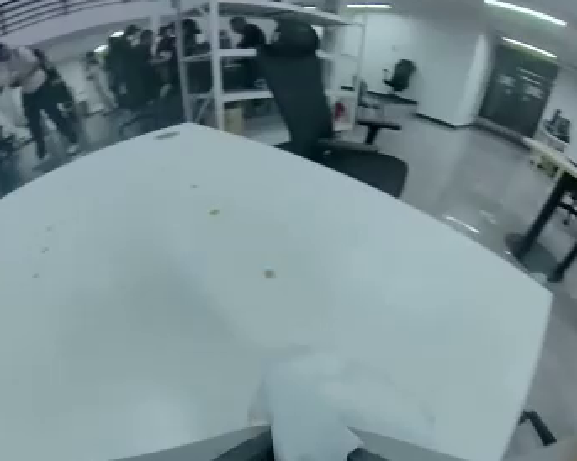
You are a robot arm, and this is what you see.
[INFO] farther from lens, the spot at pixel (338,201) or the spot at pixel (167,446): the spot at pixel (338,201)
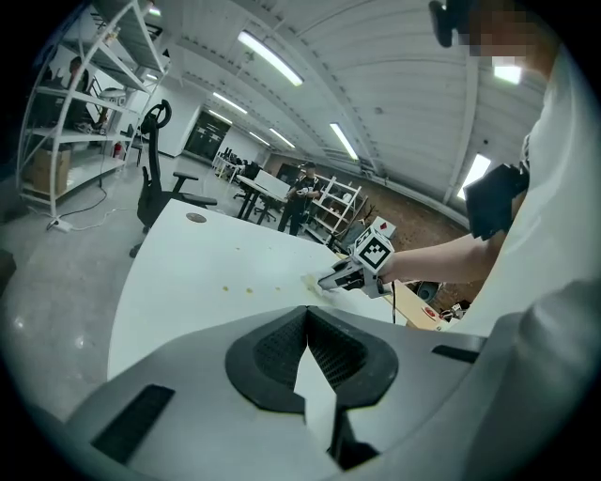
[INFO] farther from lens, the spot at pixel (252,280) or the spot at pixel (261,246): the spot at pixel (261,246)
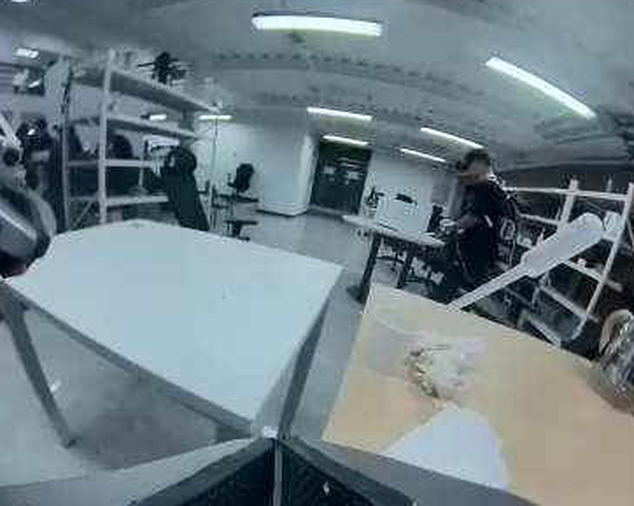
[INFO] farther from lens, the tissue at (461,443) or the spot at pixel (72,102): the spot at pixel (72,102)
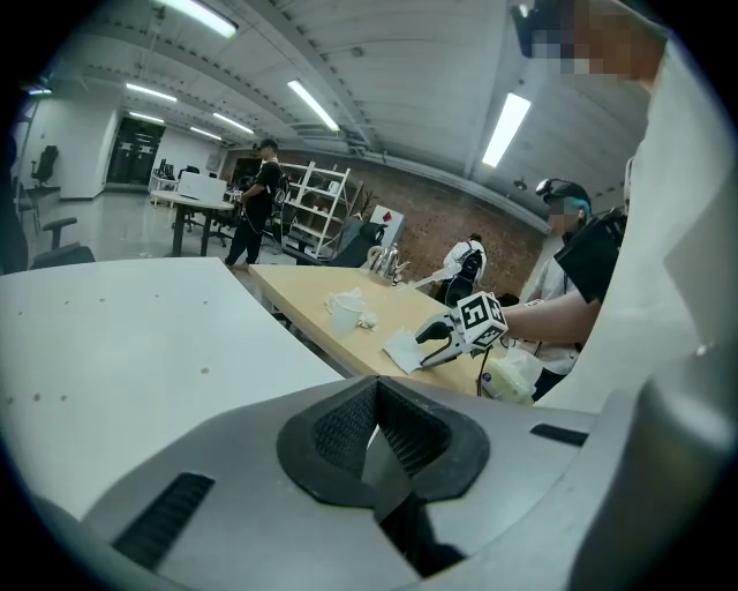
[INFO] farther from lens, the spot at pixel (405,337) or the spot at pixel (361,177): the spot at pixel (361,177)
